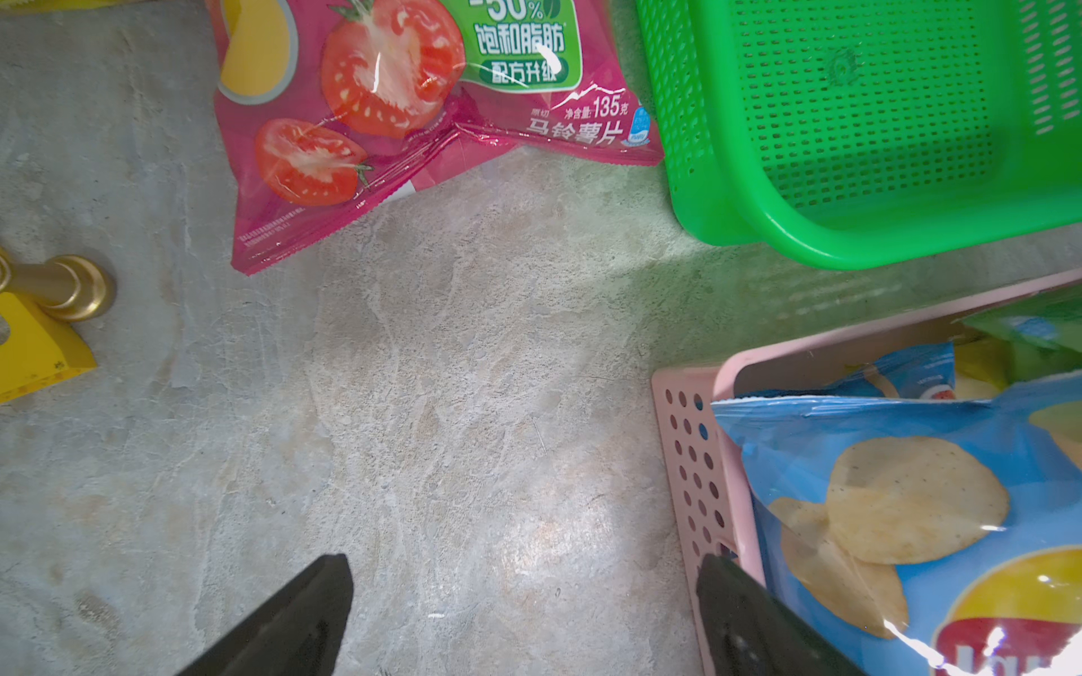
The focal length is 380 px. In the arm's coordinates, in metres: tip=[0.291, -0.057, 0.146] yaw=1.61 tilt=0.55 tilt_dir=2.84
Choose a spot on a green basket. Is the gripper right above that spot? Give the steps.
Green basket: at (873, 130)
Spot straight below the gripper: (483, 452)
Offset right in the image: about 0.291 m
Offset up in the image: about 0.213 m
Image right, in the arm's axes = (cos(yaw), sin(yaw)) = (cos(1.61), sin(1.61)) = (-0.039, 0.999)
Image up, in the arm's axes = (-sin(yaw), cos(yaw)) = (-0.999, -0.039)
Move = offset right * image right + offset up * image up = 0.291 * (-0.039, 0.999) + 0.213 * (-0.999, -0.039) = (-0.224, 0.282) m
Target = tip + move = (0.291, -0.057) + (-0.224, 0.282) = (0.067, 0.225) m
Distance to move = sqrt((-0.224)^2 + 0.282^2) = 0.360 m
Lined up (within 0.02 m)? 0.360 >= 0.02, so no
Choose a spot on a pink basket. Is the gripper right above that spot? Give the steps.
Pink basket: at (696, 386)
Spot straight below the gripper: (483, 452)
Offset right in the image: about 0.101 m
Offset up in the image: about 0.038 m
Image right, in the arm's axes = (cos(yaw), sin(yaw)) = (cos(1.61), sin(1.61)) = (-0.039, 0.999)
Image up, in the arm's axes = (-sin(yaw), cos(yaw)) = (-0.999, -0.039)
Move = offset right * image right + offset up * image up = 0.101 * (-0.039, 0.999) + 0.038 * (-0.999, -0.039) = (-0.042, 0.099) m
Target = tip + move = (0.291, -0.057) + (-0.042, 0.099) = (0.249, 0.042) m
Distance to move = sqrt((-0.042)^2 + 0.099^2) = 0.108 m
Lined up (within 0.02 m)? 0.108 >= 0.02, so no
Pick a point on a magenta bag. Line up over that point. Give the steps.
Magenta bag: at (369, 97)
Spot straight below the gripper: (483, 452)
Offset right in the image: about -0.050 m
Offset up in the image: about 0.141 m
Image right, in the arm's axes = (cos(yaw), sin(yaw)) = (cos(1.61), sin(1.61)) = (-0.039, 0.999)
Image up, in the arm's axes = (-sin(yaw), cos(yaw)) = (-0.999, -0.039)
Move = offset right * image right + offset up * image up = -0.050 * (-0.039, 0.999) + 0.141 * (-0.999, -0.039) = (-0.139, -0.055) m
Target = tip + move = (0.291, -0.057) + (-0.139, -0.055) = (0.152, -0.112) m
Distance to move = sqrt((-0.139)^2 + (-0.055)^2) = 0.149 m
Lined up already (within 0.02 m)? 0.149 >= 0.02, so no
